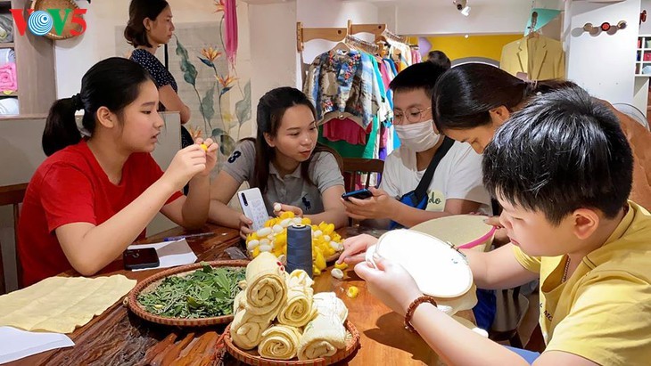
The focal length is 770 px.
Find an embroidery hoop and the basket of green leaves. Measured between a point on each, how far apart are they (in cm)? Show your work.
Embroidery hoop: at (425, 262), depth ≈ 185.7 cm
Basket of green leaves: at (189, 294), depth ≈ 186.6 cm
Difference across the image ≈ 58.0 cm
Depth difference = 186.6 - 185.7 = 0.9 cm
Straight-line distance = sqrt(difference across the image^2 + depth difference^2) = sqrt(58.0^2 + 0.9^2) = 58.0 cm
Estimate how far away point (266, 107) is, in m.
3.122
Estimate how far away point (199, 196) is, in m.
2.757
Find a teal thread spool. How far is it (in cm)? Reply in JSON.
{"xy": [300, 248], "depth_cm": 202.2}
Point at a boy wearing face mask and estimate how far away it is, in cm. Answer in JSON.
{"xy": [416, 158], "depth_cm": 310.4}
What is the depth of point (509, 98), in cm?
231.3
